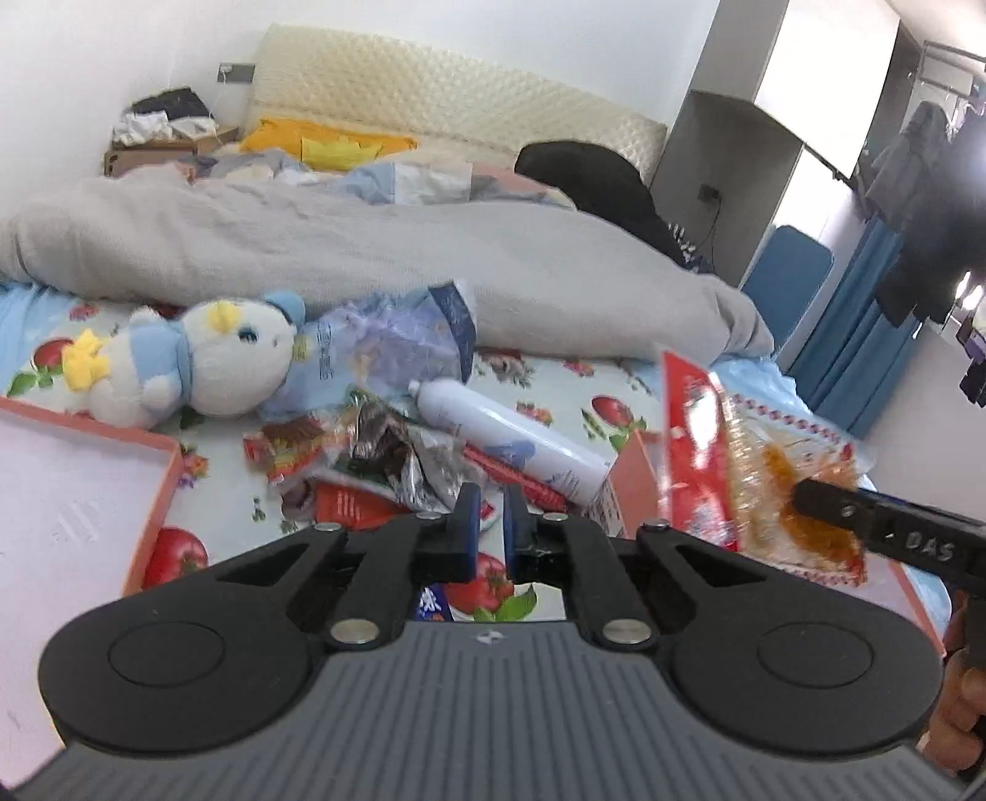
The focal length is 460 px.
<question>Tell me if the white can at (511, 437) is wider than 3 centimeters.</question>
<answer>Yes</answer>
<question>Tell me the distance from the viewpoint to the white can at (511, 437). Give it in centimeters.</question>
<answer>47.0 centimeters</answer>
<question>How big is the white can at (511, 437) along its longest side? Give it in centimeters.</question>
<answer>23.3 centimeters</answer>
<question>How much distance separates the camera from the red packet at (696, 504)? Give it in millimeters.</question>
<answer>170 millimeters</answer>
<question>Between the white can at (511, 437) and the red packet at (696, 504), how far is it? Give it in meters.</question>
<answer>0.307 meters</answer>
